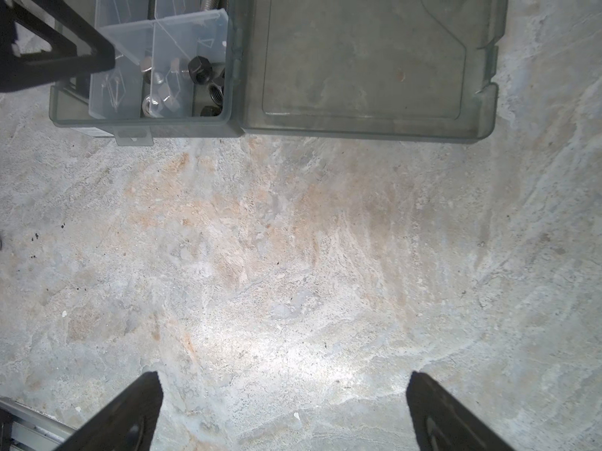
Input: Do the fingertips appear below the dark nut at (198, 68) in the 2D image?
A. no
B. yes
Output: B
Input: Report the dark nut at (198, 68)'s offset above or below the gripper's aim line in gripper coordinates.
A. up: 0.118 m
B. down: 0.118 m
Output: A
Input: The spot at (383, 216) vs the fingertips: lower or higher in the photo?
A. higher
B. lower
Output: A
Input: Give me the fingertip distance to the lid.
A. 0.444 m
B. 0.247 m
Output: B
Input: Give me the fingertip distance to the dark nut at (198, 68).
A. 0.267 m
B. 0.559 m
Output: A
